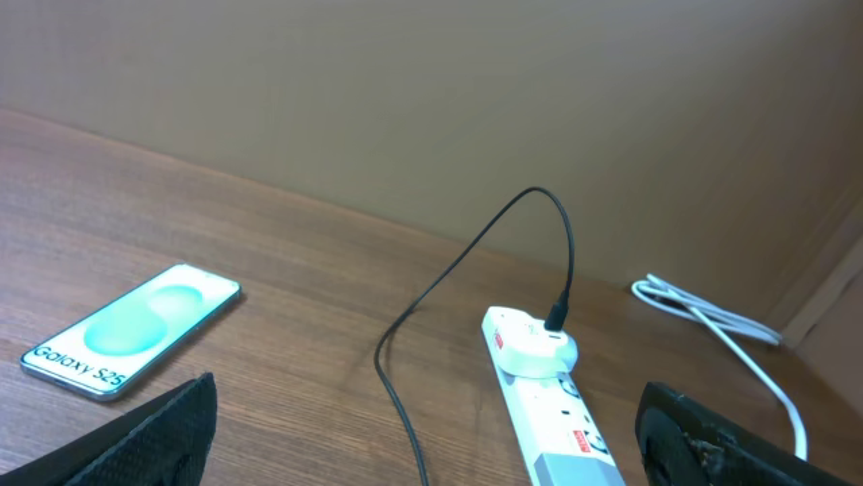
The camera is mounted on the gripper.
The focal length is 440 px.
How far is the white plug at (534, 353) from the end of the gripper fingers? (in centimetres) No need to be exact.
Estimated at 29 cm.

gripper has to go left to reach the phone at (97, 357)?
Yep

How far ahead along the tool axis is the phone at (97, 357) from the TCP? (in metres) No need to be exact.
0.16 m more.

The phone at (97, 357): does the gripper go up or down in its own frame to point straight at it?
Move the gripper down.

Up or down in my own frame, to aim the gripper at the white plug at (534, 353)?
It's down.

